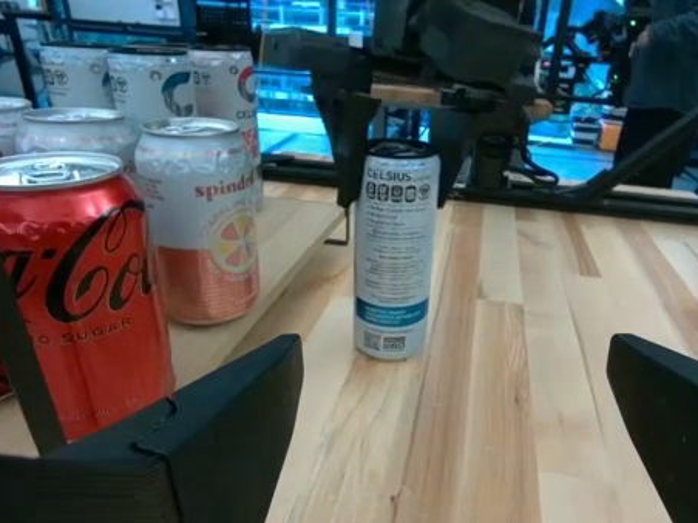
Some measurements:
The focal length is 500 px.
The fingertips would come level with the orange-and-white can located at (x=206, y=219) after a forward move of 7.3 in.
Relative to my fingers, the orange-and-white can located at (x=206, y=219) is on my left.
